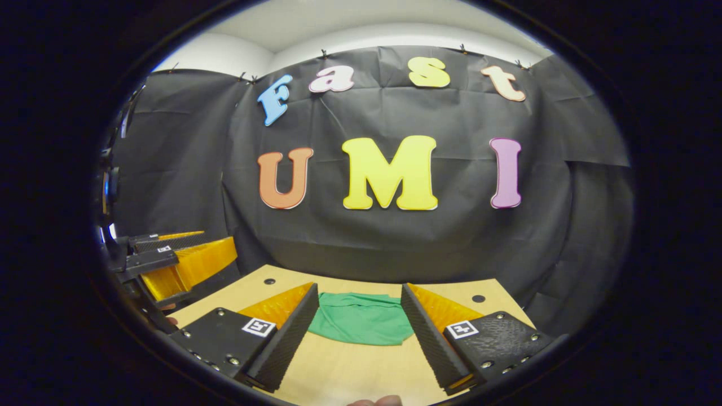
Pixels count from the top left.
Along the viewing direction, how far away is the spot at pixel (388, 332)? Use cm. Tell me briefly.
37.8cm or so.
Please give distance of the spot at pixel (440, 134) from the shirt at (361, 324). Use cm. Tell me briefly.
I'd say 77.3cm.
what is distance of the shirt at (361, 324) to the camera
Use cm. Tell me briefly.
41.6cm.
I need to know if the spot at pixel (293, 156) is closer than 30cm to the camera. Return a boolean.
false
